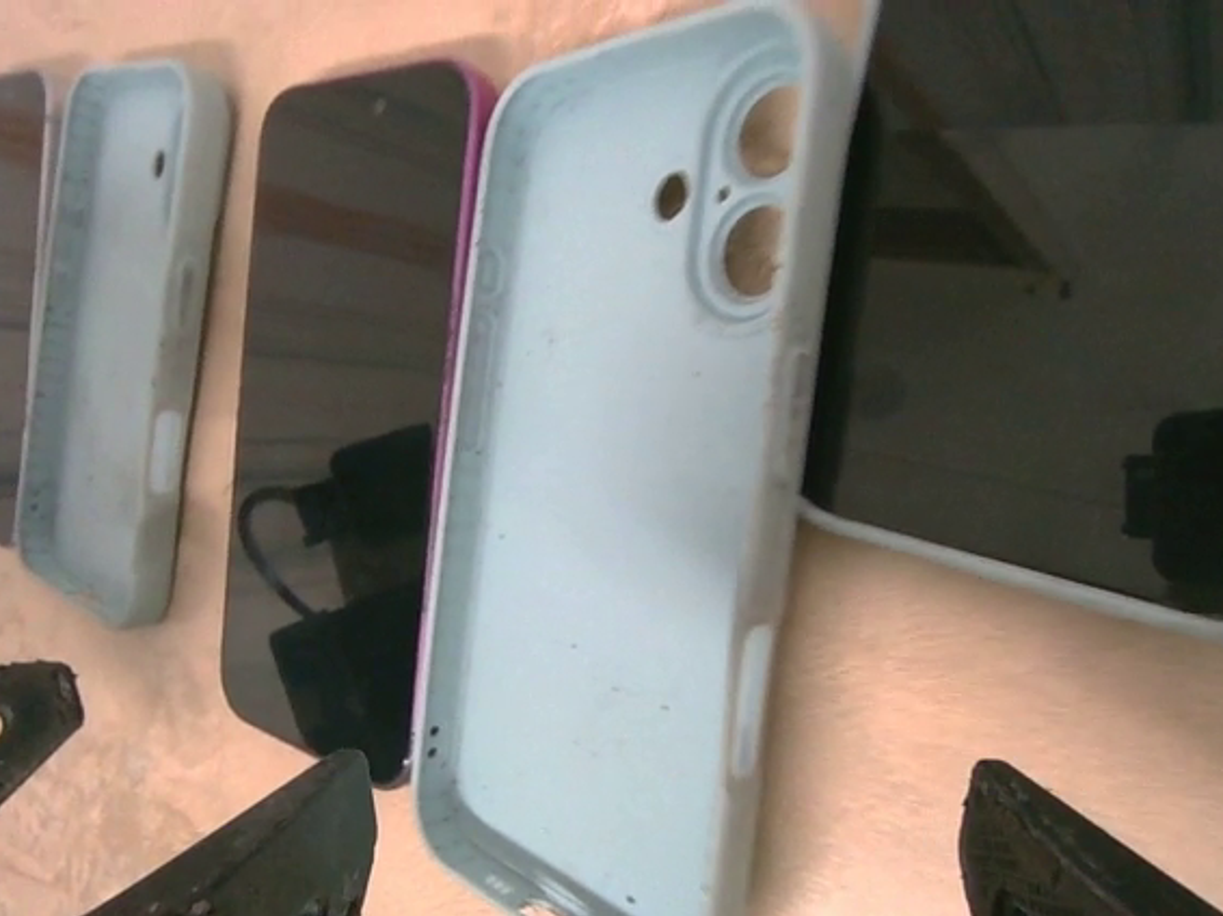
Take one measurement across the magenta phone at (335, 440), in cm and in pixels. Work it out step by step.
Real size ≈ 14.7 cm
Endpoints: (301, 747), (376, 71)
Size in the image = √((376 − 301)² + (747 − 71)²) = 680 px
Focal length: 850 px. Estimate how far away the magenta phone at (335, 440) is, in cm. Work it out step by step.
Depth = focal length × real size ÷ size in the image = 850 × 14.7 ÷ 680 = 18.4 cm
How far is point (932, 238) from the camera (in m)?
0.116
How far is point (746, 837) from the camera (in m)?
0.132
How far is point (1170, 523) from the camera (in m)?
0.101
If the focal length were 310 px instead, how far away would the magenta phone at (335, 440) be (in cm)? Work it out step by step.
Depth = focal length × real size ÷ size in the image = 310 × 14.7 ÷ 680 = 6.7 cm
